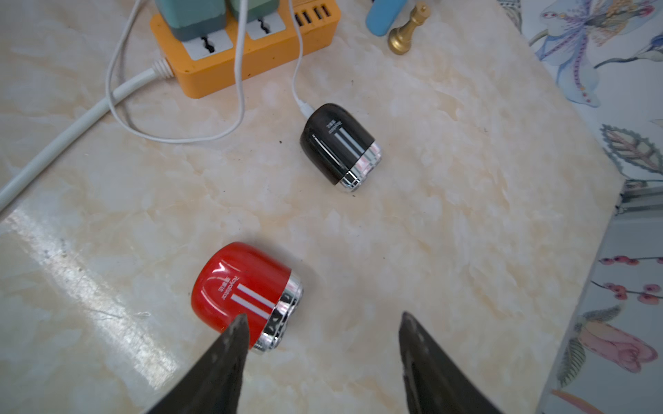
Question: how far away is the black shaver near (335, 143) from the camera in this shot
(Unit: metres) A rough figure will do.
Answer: The camera depth at the black shaver near (335, 143) is 0.20 m.

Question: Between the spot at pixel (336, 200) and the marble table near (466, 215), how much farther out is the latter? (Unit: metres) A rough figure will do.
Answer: Seen from the camera, the marble table near (466, 215) lies further off than the spot at pixel (336, 200) by about 0.04 m.

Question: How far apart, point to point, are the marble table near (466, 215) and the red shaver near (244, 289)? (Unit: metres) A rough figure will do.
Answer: The real-world distance between the marble table near (466, 215) and the red shaver near (244, 289) is approximately 0.25 m.

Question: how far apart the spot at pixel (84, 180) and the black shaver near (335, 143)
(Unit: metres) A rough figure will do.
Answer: The direct distance between the spot at pixel (84, 180) and the black shaver near (335, 143) works out to 0.19 m.

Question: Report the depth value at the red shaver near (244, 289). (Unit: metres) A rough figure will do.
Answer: The red shaver near (244, 289) has a depth from the camera of 0.15 m.

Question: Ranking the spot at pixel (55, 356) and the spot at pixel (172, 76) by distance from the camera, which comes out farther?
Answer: Of the two, the spot at pixel (55, 356) and the spot at pixel (172, 76), the farther is the spot at pixel (172, 76).

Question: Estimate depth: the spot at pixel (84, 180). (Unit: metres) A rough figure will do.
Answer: The z-distance from the camera to the spot at pixel (84, 180) is 0.17 m.

